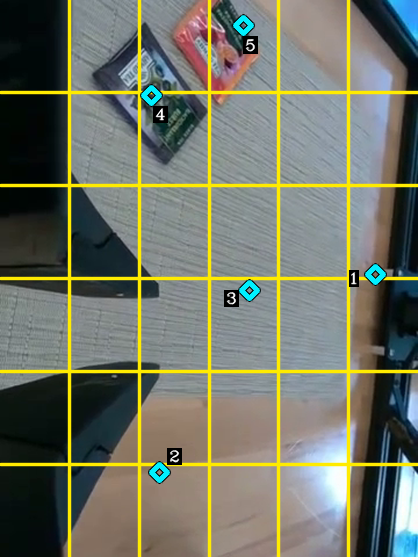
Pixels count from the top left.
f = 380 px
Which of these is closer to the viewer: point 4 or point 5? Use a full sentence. Depth-wise, of point 4 and point 5, the nearer is point 4.
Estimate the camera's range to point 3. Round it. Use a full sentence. From the viewpoint of this photo, point 3 is 14 inches away.
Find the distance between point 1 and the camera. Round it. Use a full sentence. The distance from the camera to point 1 comes out to 20 inches.
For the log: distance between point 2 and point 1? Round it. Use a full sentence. As the crow flies, point 2 to point 1 is 15 inches.
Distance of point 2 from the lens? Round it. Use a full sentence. Point 2 sits 12 inches from the camera.
